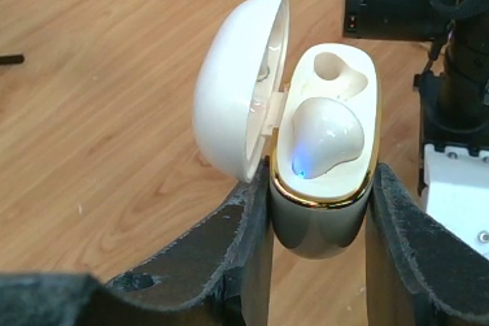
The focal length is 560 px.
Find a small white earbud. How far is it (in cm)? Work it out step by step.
Pixel: (327, 126)
Edges: (327, 98), (327, 172)
Size in pixels = 172 - 98 = 74 px
True size ≈ 1.6 cm
Depth = focal length · true size / size in pixels = 560 · 1.6 / 74 = 12.1 cm
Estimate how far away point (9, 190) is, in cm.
42.3
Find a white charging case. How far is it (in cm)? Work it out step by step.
Pixel: (243, 111)
Edges: (205, 60), (371, 183)
Size in pixels = √((371 - 205)² + (183 - 60)²) = 207 px
True size ≈ 4.2 cm
Depth = focal length · true size / size in pixels = 560 · 4.2 / 207 = 11.4 cm
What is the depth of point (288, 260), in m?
0.406
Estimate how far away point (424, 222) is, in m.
0.104
